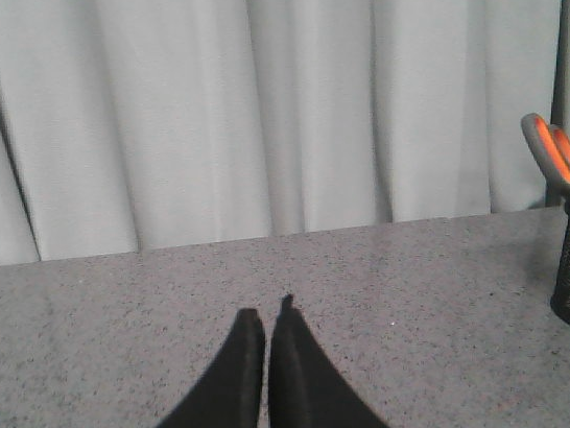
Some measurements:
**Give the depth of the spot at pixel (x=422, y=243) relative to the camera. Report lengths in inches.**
Its depth is about 23.2 in.

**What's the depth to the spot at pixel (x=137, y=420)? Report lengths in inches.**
The spot at pixel (x=137, y=420) sits about 14.0 in away.

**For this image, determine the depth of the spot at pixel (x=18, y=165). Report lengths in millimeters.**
It's 529 mm away.

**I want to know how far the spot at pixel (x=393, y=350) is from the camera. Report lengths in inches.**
The camera is 16.5 in from the spot at pixel (x=393, y=350).

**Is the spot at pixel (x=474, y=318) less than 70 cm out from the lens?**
Yes

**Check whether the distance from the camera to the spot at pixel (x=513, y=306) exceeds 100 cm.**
No

